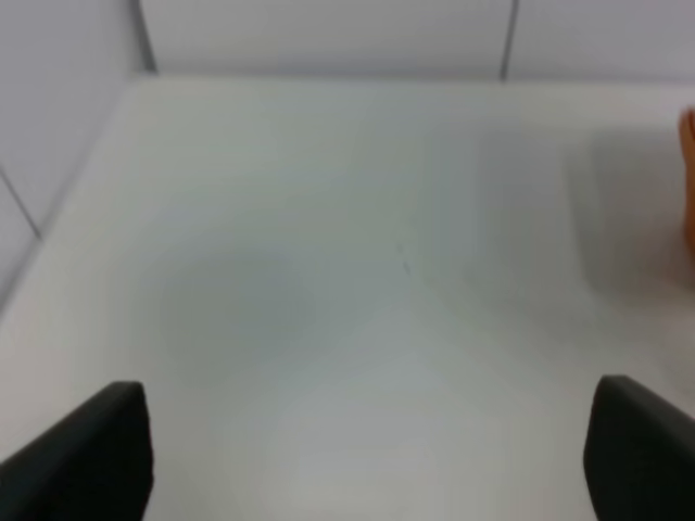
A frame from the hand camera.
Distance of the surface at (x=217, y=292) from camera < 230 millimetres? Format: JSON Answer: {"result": false}
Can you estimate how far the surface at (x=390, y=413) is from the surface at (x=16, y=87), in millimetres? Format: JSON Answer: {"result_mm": 394}
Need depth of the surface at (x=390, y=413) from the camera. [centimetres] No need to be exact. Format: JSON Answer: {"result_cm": 44}
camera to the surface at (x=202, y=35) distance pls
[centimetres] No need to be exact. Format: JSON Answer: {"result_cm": 76}
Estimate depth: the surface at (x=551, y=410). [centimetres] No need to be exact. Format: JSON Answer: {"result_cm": 43}
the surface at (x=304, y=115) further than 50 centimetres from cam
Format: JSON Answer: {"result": true}
